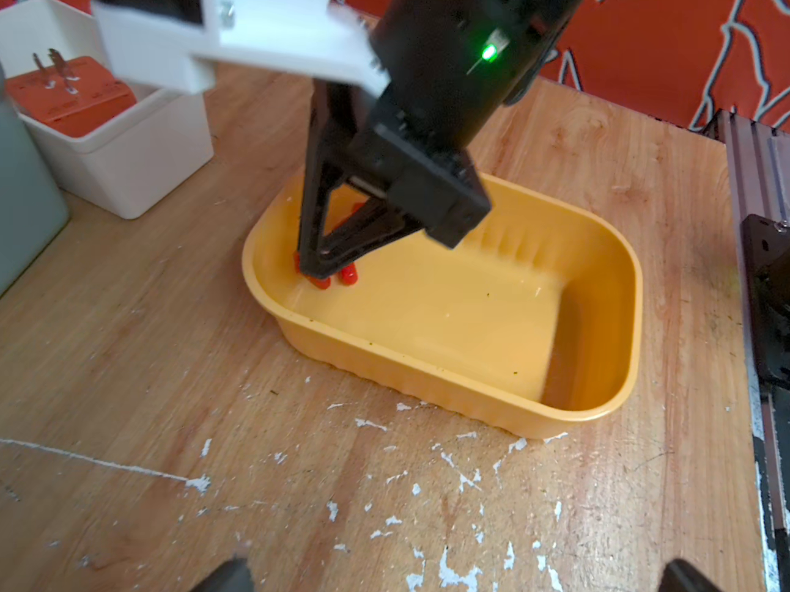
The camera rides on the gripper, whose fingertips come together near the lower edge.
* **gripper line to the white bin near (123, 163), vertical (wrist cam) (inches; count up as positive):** 2.5
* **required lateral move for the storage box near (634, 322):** right
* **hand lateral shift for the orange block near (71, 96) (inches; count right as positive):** -10.1
